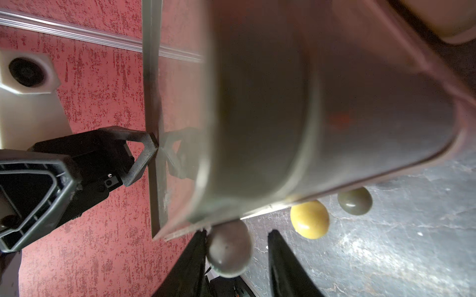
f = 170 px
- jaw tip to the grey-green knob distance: 1.1 cm.
